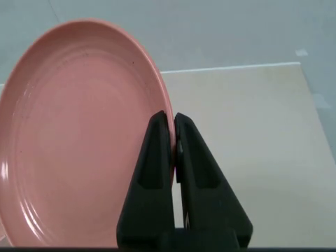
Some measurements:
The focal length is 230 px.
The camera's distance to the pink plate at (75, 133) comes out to 158 millimeters.
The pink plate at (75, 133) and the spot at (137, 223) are 111 millimeters apart.
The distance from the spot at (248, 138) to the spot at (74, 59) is 339 millimeters.
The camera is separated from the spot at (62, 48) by 153 millimeters.
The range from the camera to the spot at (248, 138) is 414 millimeters.
